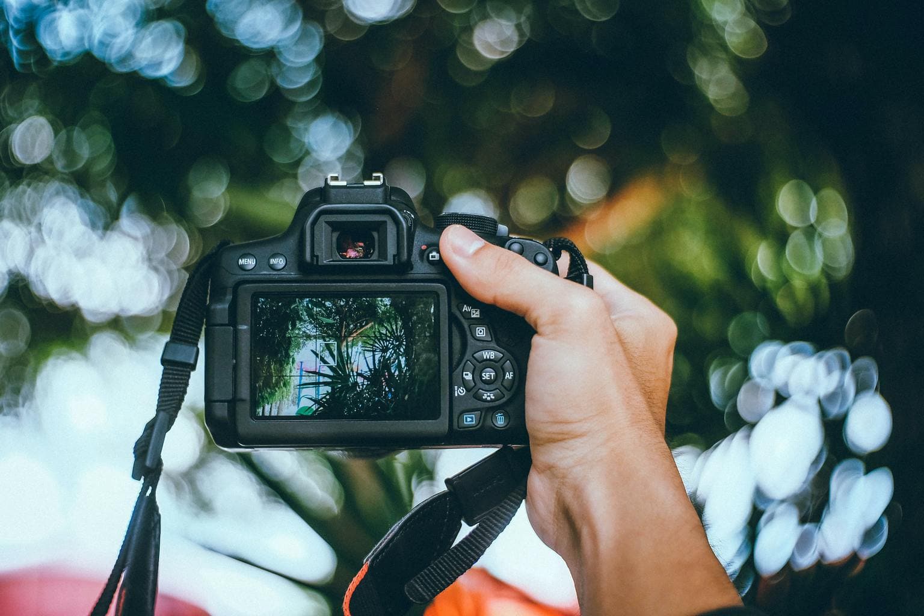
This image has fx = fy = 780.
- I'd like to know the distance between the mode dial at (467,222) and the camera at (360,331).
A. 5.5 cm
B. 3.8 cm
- A
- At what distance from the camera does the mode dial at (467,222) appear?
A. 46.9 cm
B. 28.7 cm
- B
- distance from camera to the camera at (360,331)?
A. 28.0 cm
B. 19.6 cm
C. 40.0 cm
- A
